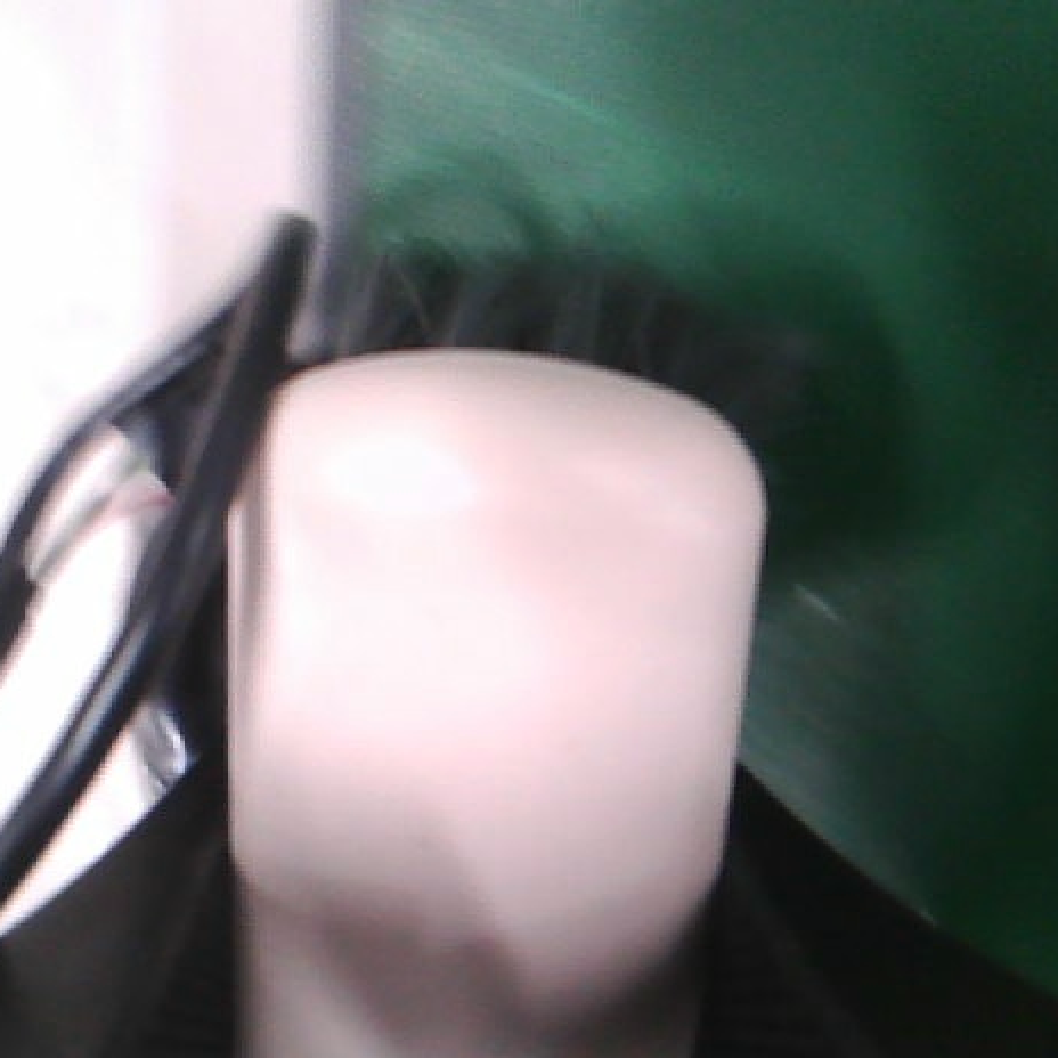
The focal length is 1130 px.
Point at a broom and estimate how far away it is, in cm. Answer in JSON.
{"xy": [562, 324], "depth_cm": 15.5}
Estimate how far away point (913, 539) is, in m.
0.153
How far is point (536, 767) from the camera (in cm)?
8.8
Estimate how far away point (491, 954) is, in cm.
8.9
